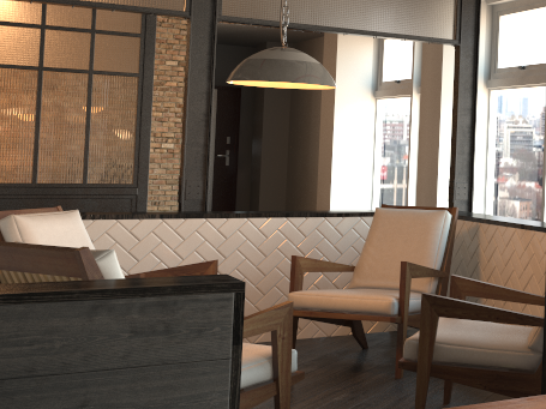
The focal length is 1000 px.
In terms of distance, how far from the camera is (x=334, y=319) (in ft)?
21.1

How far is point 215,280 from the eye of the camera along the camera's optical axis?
11.5ft

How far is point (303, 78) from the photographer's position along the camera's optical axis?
5.07 m

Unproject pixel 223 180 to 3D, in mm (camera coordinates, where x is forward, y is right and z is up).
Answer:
(15179, -610, 337)

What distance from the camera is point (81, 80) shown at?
848cm

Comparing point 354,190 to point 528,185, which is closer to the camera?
point 528,185

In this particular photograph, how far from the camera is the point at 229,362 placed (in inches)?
135

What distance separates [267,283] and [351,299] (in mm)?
1249

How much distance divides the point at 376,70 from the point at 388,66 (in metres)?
0.23

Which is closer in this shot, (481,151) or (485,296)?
(485,296)

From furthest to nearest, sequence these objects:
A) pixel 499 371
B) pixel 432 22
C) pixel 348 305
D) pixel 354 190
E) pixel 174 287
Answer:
1. pixel 354 190
2. pixel 432 22
3. pixel 348 305
4. pixel 499 371
5. pixel 174 287

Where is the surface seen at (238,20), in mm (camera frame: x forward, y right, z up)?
(7623, -237, 1285)

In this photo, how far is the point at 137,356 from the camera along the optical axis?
11.0 ft

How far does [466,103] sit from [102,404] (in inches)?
210

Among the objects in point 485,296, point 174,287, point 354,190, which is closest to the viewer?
point 174,287

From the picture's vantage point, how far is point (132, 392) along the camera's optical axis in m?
3.36

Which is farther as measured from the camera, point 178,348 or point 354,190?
point 354,190

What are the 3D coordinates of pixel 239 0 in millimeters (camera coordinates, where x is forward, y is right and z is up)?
(7648, -233, 1434)

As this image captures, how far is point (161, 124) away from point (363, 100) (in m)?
2.18

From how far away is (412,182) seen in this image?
10626 millimetres

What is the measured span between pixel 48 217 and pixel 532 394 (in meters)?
2.70

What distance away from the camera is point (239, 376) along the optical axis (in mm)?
3438

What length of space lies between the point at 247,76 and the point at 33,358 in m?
2.14
